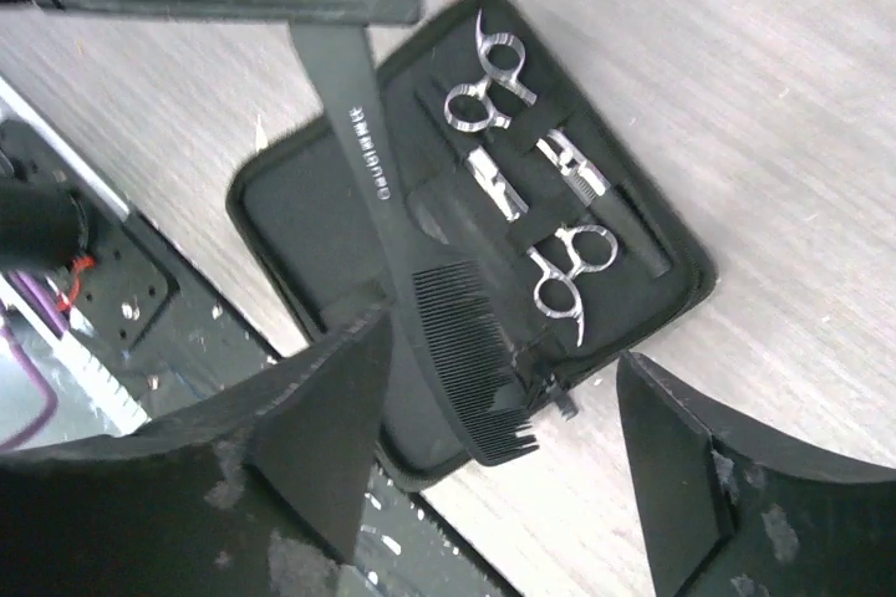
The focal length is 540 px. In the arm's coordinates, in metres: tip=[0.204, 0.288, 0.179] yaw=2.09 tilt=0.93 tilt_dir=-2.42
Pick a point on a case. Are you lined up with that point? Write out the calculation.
Case: pixel (294, 204)
Going straight down, the gripper lands at: (576, 336)
Error right in the image ≈ -0.176 m
Error up in the image ≈ 0.080 m
Image right, in the arm's axes = (cos(yaw), sin(yaw)) = (cos(2.09), sin(2.09)) = (-0.496, 0.868)
Image up, in the arm's axes = (-sin(yaw), cos(yaw)) = (-0.868, -0.496)
Move = error right · image right + error up · image up = -0.176 · (-0.496, 0.868) + 0.080 · (-0.868, -0.496) = (0.018, -0.192) m
Target = tip + move = (0.204, 0.288) + (0.018, -0.192) = (0.222, 0.096) m
Length of the move = √(0.018² + (-0.192)²) = 0.193 m
Lined up (within 0.02 m)? 0.193 ≥ 0.02, so no
